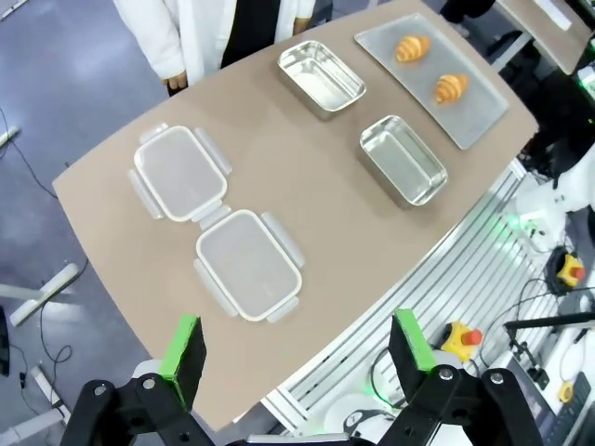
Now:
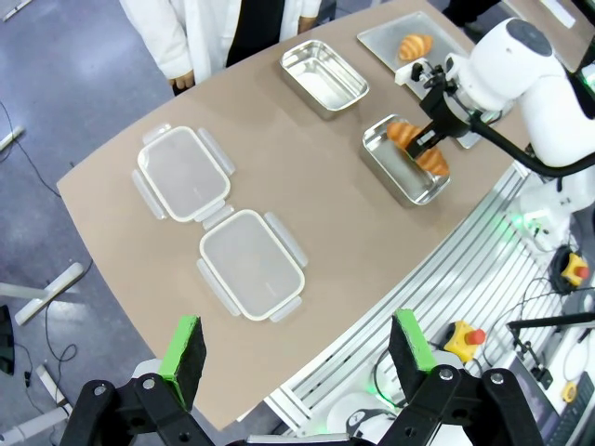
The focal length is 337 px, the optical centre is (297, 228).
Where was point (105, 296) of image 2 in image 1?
[100, 297]
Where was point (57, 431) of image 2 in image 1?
[52, 432]
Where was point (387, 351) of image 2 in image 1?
[384, 352]
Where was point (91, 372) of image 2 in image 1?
[86, 373]
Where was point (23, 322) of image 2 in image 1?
[18, 323]
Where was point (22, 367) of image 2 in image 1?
[17, 368]
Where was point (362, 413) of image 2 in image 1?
[359, 414]
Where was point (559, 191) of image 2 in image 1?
[554, 189]
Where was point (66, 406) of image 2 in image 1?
[61, 407]
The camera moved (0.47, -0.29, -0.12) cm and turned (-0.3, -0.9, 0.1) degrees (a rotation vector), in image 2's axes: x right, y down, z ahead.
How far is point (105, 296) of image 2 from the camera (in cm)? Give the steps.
In image 1: (100, 297)
Lens distortion: too large to triangulate
Depth ≈ 131.8 cm
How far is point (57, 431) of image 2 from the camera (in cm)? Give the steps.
In image 1: (52, 432)
Lens distortion: too large to triangulate
Depth ≈ 108.5 cm
